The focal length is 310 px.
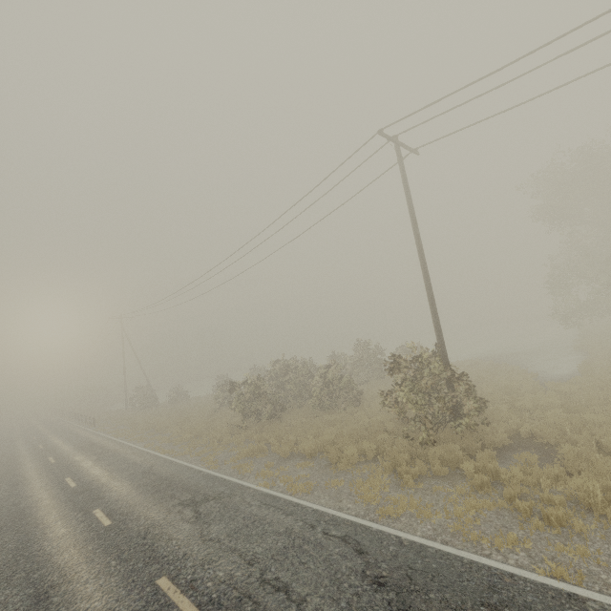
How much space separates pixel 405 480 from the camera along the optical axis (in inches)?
342

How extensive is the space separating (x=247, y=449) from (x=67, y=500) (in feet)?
22.7

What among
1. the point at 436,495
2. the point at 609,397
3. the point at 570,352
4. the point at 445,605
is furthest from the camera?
the point at 570,352

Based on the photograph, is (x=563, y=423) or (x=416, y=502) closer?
(x=416, y=502)

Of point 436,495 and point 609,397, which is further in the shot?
point 609,397

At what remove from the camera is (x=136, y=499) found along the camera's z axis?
34.8 feet

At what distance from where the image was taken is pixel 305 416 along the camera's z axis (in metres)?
17.7

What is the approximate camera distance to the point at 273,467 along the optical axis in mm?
11852

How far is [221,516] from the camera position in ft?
27.7

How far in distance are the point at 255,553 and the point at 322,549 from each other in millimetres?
1487

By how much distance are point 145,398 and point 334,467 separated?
30.8 m

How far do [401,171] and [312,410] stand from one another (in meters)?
13.0

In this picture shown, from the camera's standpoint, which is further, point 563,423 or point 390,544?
point 563,423

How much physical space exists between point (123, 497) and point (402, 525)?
32.1ft

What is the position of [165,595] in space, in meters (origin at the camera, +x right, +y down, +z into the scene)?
(-2.71, 5.61, 5.91)

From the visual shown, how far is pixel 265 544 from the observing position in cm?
690

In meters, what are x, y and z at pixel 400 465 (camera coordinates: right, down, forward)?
(3.04, 5.12, 9.77)

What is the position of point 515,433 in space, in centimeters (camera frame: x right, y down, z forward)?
(766, 470, 1117)

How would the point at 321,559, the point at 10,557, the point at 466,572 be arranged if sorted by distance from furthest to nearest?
the point at 10,557
the point at 321,559
the point at 466,572

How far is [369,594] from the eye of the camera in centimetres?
511

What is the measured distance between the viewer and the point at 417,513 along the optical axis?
7.19 metres

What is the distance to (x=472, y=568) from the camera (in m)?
5.31
